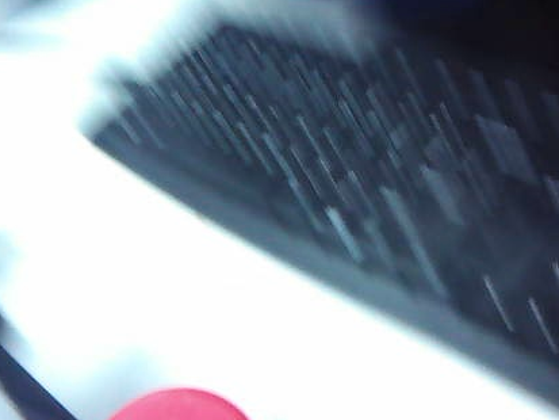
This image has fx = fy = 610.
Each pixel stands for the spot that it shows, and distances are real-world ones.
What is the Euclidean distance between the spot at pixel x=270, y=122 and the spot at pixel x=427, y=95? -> ~89 mm.
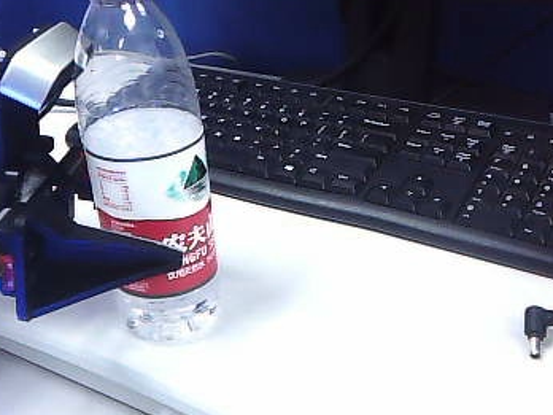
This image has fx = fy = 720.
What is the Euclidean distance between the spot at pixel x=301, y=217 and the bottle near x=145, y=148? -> ~214 mm.
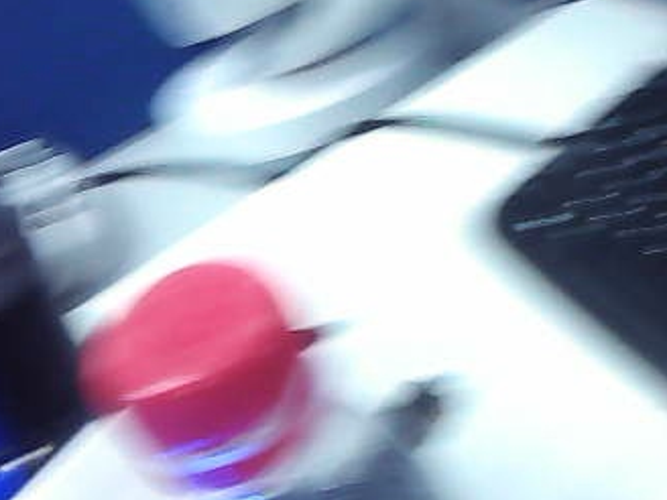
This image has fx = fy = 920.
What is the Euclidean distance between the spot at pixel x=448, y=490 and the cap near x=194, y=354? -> ~262 mm.
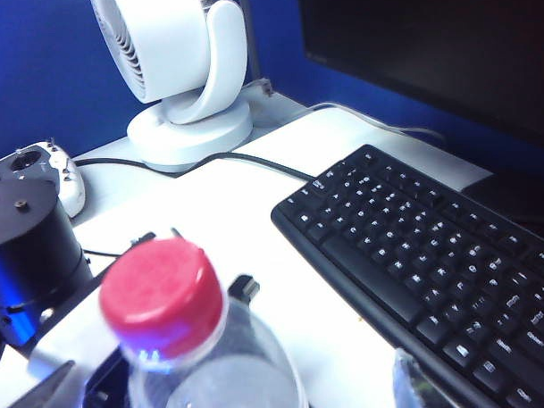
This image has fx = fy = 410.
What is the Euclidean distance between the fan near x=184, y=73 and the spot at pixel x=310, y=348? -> ~401 mm.
